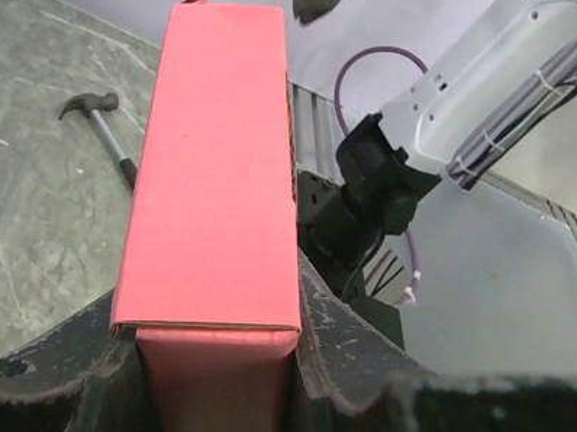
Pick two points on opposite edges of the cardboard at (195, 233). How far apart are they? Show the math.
Physical size ≈ 2.4 cm
Endpoints: (128, 235), (294, 232)
Size in pixels = √((294 − 128)² + (235 − 232)²) = 166 px
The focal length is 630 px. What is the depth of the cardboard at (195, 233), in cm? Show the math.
Distance from the camera = focal length × physical size ÷ size in pixels = 630 × 2.4 ÷ 166 = 9.1 cm
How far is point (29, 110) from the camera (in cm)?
56.9
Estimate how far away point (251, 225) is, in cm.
9.3
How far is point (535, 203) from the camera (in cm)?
102.1
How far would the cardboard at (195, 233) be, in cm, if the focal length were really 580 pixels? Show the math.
Distance from the camera = focal length × physical size ÷ size in pixels = 580 × 2.4 ÷ 166 = 8.4 cm
